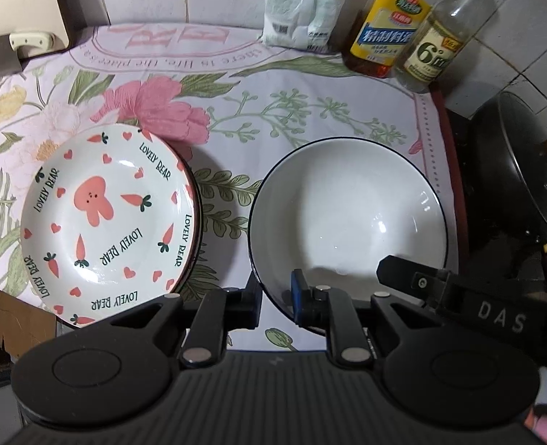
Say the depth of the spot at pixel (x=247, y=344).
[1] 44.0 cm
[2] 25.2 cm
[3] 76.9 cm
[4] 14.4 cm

[2]

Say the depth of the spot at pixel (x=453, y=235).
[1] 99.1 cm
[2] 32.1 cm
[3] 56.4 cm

[2]

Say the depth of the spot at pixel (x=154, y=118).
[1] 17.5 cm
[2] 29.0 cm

[2]

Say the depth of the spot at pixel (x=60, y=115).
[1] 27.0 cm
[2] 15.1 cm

[1]

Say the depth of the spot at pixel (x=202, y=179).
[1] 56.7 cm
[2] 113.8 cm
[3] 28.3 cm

[3]

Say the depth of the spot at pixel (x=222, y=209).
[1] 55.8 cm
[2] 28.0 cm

[2]

